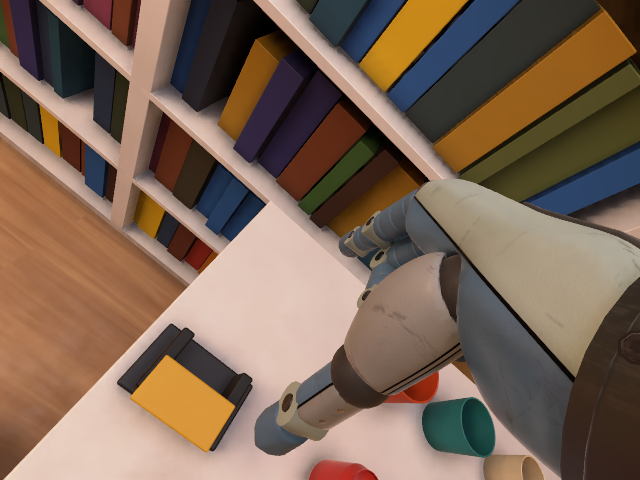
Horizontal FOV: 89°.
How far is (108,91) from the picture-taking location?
30.98 inches

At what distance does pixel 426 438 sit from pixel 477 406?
3.84 inches

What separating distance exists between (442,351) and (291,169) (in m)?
0.642

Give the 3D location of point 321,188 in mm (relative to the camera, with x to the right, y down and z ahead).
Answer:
(3, -106, 673)

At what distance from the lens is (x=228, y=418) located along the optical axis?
350 mm

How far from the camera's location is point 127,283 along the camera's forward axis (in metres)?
1.085

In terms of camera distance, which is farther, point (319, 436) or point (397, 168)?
point (397, 168)

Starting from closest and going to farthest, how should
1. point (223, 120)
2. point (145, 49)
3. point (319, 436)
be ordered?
1. point (319, 436)
2. point (145, 49)
3. point (223, 120)

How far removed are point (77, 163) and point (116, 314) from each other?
19.99 inches

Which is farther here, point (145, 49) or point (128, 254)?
point (128, 254)

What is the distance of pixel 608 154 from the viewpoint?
1.446 ft

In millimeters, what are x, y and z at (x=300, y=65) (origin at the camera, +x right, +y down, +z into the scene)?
(-33, -292, 548)

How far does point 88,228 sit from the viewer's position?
1091 millimetres

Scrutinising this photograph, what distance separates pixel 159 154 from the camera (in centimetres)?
85.3

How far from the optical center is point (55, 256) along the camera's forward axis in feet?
3.309

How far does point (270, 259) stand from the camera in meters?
0.516

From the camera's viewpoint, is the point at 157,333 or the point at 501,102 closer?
the point at 157,333

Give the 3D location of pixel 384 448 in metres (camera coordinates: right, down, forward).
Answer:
(0.096, 0.309, 0.485)

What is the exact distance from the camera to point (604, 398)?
37mm

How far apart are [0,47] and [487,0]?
113.3cm

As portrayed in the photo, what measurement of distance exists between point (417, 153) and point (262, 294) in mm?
315

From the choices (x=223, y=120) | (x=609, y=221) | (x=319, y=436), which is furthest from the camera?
(x=223, y=120)

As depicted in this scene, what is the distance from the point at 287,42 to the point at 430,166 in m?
0.352
